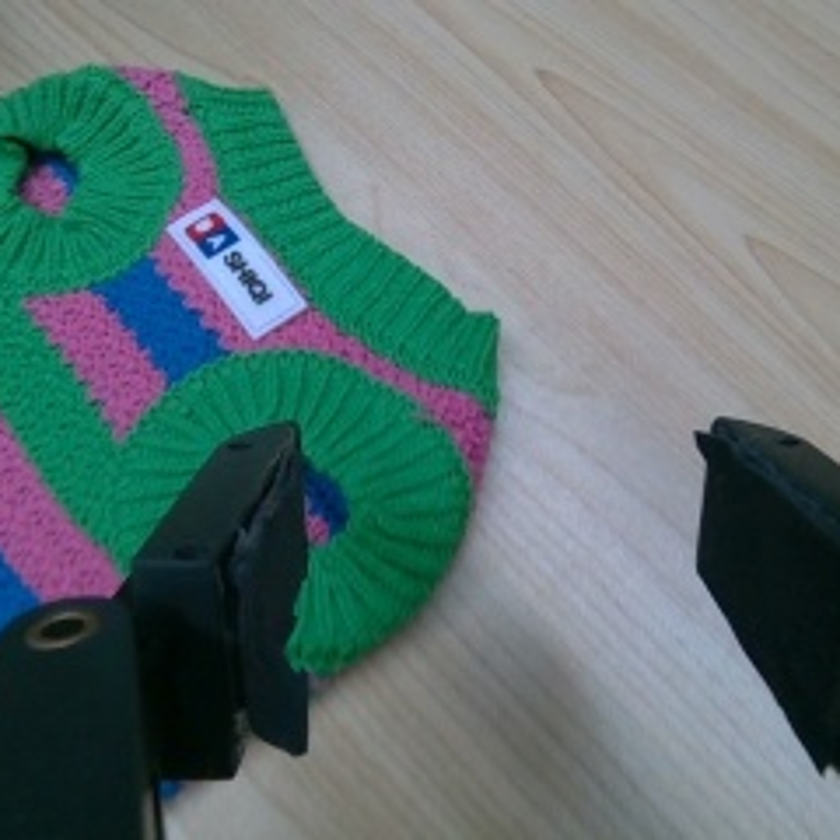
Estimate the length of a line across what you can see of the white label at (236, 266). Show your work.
Real size ≈ 1.4 cm
Opposite edges: (214, 284), (261, 248)
Size in the image = √((261 - 214)² + (284 - 248)²) = 59 px
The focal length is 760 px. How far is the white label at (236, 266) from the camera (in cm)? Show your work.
Distance from the camera = focal length · real size / size in the image = 760 · 1.4 / 59 = 18.0 cm
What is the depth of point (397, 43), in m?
0.219
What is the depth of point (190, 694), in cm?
7.0
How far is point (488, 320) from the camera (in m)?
0.170
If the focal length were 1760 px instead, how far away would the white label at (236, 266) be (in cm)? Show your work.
Distance from the camera = focal length · real size / size in the image = 1760 · 1.4 / 59 = 41.8 cm
